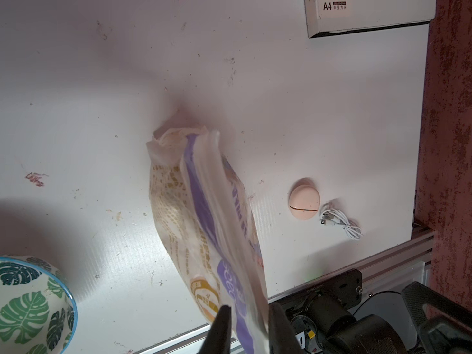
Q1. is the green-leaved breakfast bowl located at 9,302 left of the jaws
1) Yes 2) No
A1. 1

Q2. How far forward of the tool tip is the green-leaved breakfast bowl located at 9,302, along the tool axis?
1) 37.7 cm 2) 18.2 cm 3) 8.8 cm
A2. 3

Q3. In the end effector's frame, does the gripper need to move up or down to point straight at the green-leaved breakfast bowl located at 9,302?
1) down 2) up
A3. 1

